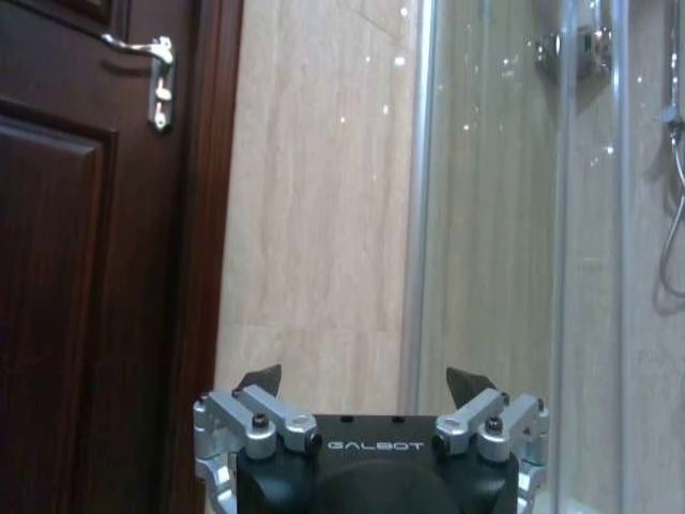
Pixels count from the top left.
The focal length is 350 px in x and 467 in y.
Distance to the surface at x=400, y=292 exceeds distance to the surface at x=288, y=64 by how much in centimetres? roughly 17.0 centimetres
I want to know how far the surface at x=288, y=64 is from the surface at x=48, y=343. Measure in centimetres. roughly 61.4 centimetres
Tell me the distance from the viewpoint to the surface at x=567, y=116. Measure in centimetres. roughly 69.6 centimetres
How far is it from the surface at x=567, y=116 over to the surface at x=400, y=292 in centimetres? roughly 48.1 centimetres
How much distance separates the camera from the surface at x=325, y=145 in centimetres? roughly 83.0 centimetres
